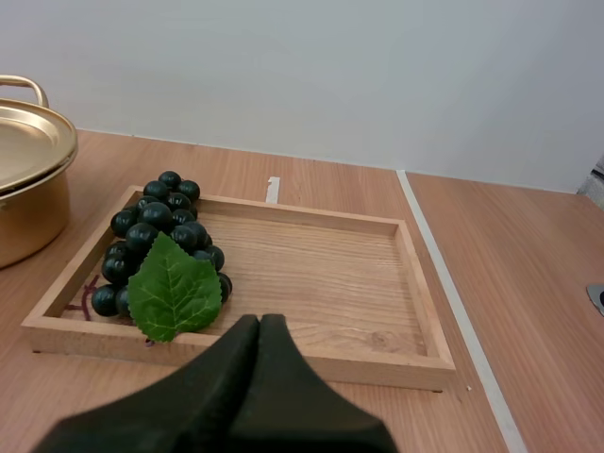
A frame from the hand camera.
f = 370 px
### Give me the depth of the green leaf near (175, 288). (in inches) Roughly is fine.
Estimated at 8 inches.

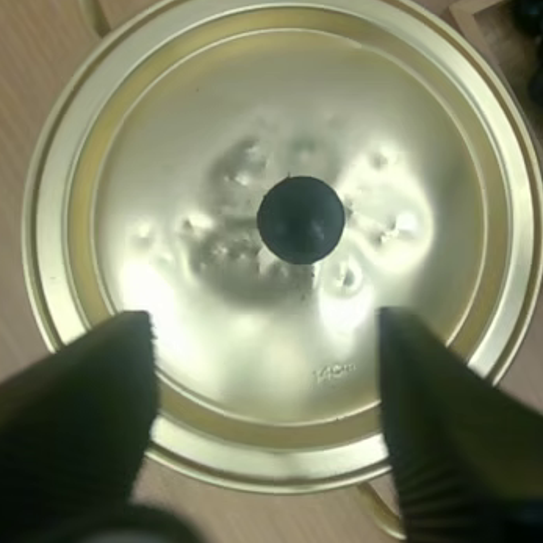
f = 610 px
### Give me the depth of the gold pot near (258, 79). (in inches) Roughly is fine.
Estimated at 8 inches.

